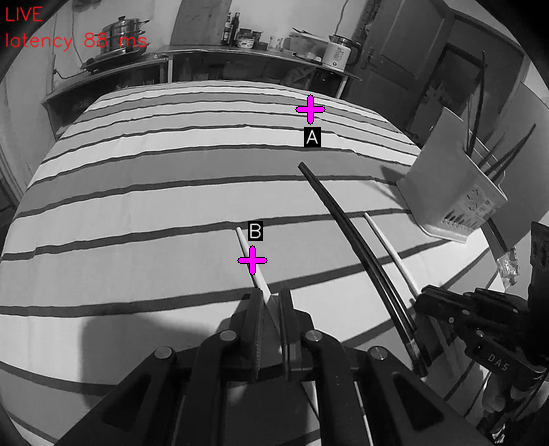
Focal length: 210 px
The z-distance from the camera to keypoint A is 33 cm.
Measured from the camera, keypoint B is 14 cm away.
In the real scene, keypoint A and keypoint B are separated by 33 cm, point to point.
